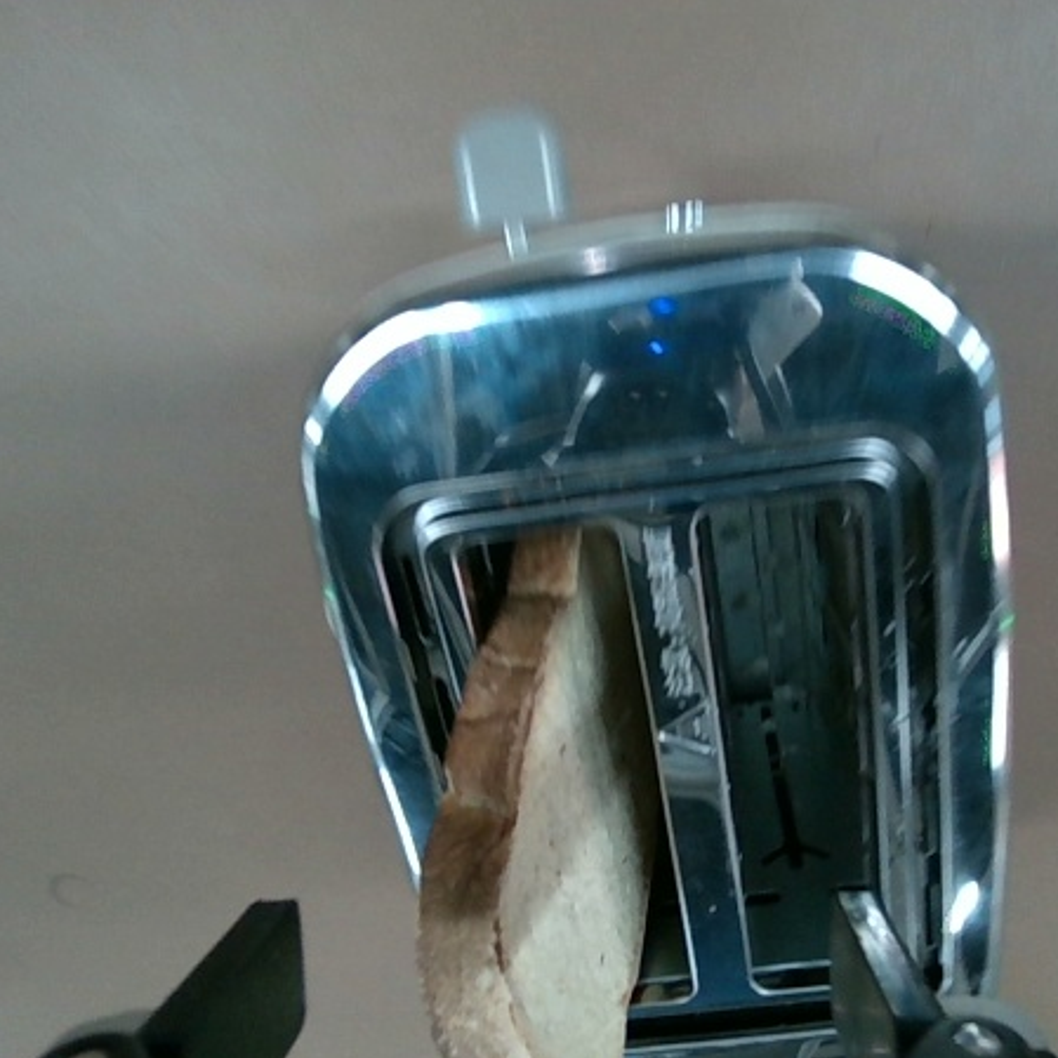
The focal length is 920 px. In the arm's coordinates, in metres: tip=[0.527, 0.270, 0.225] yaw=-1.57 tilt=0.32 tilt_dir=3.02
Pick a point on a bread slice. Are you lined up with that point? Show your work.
Bread slice: pixel (540, 844)
Going straight down, the gripper lands at: (593, 746)
Offset right in the picture ≈ -0.008 m
Offset up in the picture ≈ -0.003 m
Picture right, in the arm's axes = (cos(yaw), sin(yaw)) = (cos(-1.57), sin(-1.57)) = (0.001, -1.000)
Picture up, in the arm's axes = (-sin(yaw), cos(yaw)) = (1.000, 0.001)
Move = offset right · picture right + offset up · picture up = -0.008 · (0.001, -1.000) + (-0.003) · (1.000, 0.001) = (-0.003, 0.008) m
New position = tip + move = (0.527, 0.270) + (-0.003, 0.008) = (0.524, 0.278) m
Distance to move = √((-0.003)² + 0.008²) = 0.009 m
Lined up (within 0.02 m)? 0.009 < 0.02, so yes
